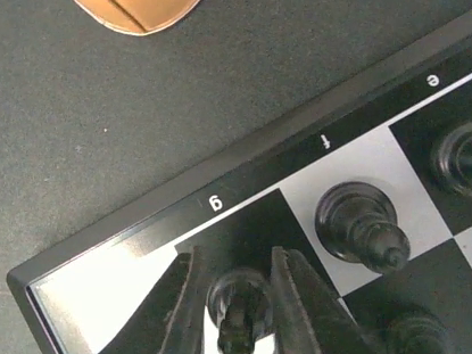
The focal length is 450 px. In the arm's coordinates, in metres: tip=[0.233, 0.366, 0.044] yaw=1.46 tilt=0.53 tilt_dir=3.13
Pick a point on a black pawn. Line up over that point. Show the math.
Black pawn: at (357, 229)
Going straight down, the gripper lands at: (241, 255)
Offset right in the image ≈ 0.024 m
Offset up in the image ≈ 0.011 m
Image right, in the arm's axes = (cos(yaw), sin(yaw)) = (cos(1.46), sin(1.46)) = (0.111, 0.994)
Image up, in the arm's axes = (-sin(yaw), cos(yaw)) = (-0.994, 0.111)
Move = offset right × image right + offset up × image up = 0.024 × (0.111, 0.994) + 0.011 × (-0.994, 0.111) = (-0.008, 0.025) m
Target = tip + move = (0.233, 0.366) + (-0.008, 0.025) = (0.225, 0.391) m
Length of the move = √((-0.008)² + 0.025²) = 0.026 m
Lined up to begin with (within 0.02 m)? 0.026 ≥ 0.02, so no
